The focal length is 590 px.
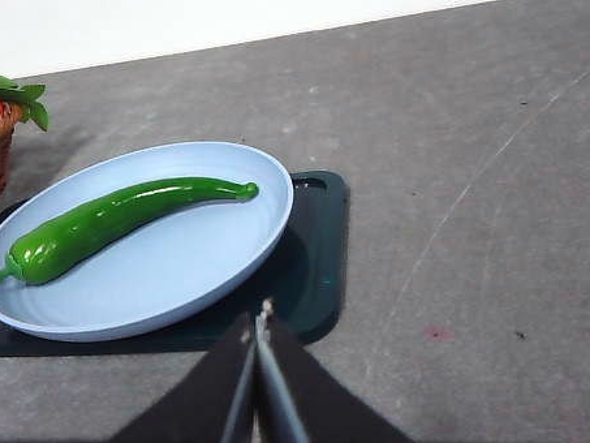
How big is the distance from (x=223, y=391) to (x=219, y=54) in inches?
25.74

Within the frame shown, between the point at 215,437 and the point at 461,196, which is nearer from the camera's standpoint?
the point at 215,437

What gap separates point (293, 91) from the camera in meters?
0.562

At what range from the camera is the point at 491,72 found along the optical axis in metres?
0.517

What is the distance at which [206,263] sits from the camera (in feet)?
1.150

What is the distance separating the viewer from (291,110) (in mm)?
529

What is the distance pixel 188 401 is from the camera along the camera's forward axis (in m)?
0.088

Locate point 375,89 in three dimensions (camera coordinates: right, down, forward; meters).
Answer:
(0.072, -0.119, 0.533)

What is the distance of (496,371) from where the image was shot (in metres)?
0.262

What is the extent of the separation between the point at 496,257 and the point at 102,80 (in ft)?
1.783

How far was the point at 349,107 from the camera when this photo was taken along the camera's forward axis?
51.1 cm

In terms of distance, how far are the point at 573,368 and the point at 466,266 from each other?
7.7 cm

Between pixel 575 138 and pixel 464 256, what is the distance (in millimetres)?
142

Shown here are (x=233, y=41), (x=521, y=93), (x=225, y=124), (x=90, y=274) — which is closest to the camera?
(x=90, y=274)

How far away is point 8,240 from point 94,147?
187 millimetres

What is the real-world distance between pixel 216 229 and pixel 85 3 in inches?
18.48

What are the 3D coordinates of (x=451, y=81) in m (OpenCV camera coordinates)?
(0.134, -0.121, 0.517)

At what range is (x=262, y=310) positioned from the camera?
31.4cm

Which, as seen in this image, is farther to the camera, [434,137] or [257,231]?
[434,137]

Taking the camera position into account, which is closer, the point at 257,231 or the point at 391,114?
the point at 257,231

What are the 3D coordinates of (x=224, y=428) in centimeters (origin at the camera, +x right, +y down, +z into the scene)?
(-1.0, 2.9, 8.3)

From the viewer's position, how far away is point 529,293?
29.6 centimetres

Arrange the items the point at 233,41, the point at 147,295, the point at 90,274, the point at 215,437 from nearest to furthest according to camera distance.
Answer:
the point at 215,437
the point at 147,295
the point at 90,274
the point at 233,41
